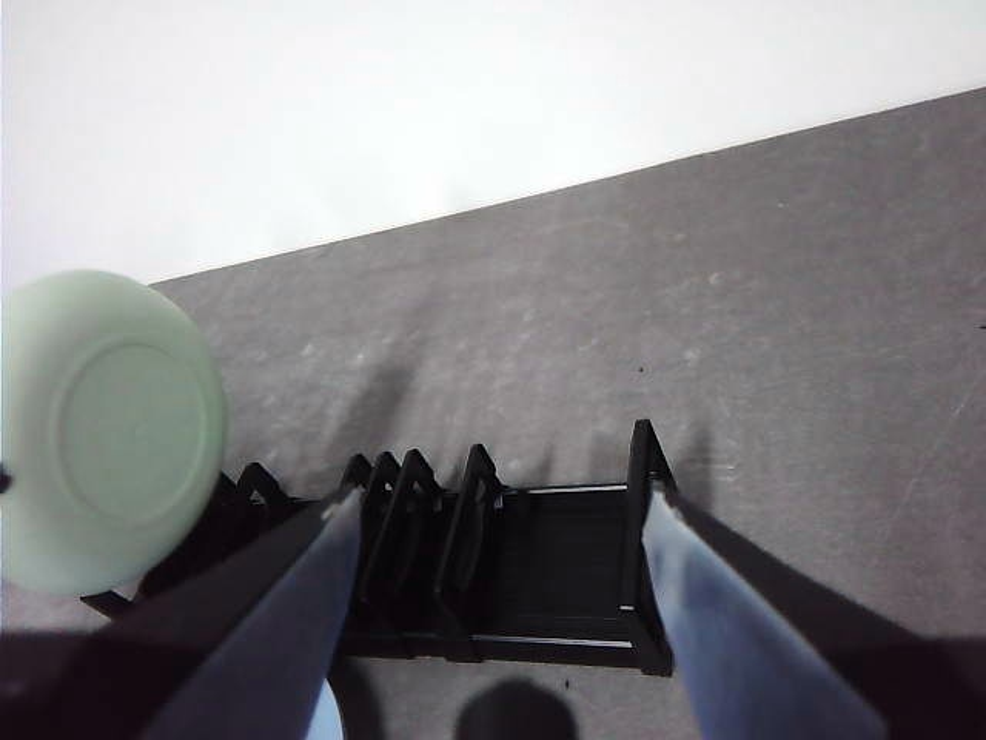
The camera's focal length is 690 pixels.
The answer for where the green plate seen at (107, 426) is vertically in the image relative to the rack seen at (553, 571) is up.
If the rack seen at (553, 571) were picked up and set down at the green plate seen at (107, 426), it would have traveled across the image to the left.
